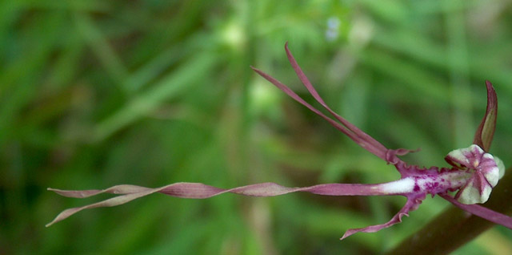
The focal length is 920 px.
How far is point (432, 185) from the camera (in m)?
0.154
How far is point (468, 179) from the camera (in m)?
0.151
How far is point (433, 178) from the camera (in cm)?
15.5
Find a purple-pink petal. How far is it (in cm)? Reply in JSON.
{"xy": [214, 192], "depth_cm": 14.7}
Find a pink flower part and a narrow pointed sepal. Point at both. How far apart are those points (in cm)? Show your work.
Pink flower part: pixel (478, 172), depth: about 15.0 cm
Narrow pointed sepal: pixel (487, 120), depth: about 15.2 cm
Difference across the image: about 0.9 cm
Depth difference = 15.2 - 15.0 = 0.2 cm
Total distance = sqrt(difference across the image^2 + depth difference^2) = sqrt(0.9^2 + 0.2^2) = 0.9 cm
